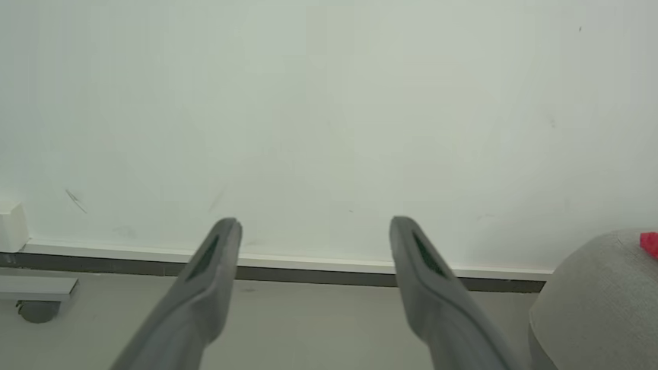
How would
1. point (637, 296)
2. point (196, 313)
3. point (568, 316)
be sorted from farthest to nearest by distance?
point (568, 316) → point (637, 296) → point (196, 313)

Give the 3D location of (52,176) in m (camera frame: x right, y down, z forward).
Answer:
(-0.512, -0.017, 0.649)

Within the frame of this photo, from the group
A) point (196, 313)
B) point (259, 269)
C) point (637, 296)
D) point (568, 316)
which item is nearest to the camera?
point (196, 313)

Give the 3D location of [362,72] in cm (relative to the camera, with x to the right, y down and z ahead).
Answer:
(5.7, -19.2, 64.8)

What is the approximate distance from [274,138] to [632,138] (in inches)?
28.71

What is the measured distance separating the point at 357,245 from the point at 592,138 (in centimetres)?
52.1

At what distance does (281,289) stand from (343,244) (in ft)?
0.568

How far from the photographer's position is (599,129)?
760 millimetres

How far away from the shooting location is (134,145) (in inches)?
25.43

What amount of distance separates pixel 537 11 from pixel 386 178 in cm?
38.1

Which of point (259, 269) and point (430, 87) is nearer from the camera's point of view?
point (430, 87)

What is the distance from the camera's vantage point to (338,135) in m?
0.694

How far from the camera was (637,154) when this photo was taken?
31.56 inches

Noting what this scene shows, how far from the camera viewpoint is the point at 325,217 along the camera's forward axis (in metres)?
0.771

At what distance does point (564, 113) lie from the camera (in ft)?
2.407

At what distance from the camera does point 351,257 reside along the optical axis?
0.830m

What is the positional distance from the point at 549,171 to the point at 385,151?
1.180ft

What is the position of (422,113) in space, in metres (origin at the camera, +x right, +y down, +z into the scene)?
(0.171, -0.130, 0.697)

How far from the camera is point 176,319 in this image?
0.072 metres

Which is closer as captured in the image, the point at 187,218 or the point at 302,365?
the point at 302,365

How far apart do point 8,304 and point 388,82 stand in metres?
0.811

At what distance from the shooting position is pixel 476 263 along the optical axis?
34.91 inches

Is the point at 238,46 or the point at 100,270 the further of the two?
the point at 100,270
